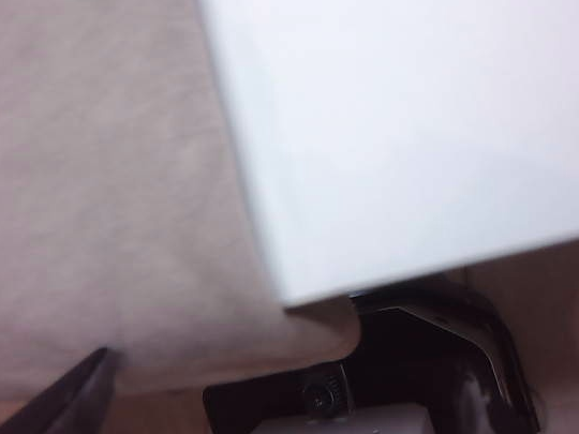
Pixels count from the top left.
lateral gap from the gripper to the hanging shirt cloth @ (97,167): 4cm to the left
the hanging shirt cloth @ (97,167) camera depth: 10cm
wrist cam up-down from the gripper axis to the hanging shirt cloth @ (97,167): 3cm up
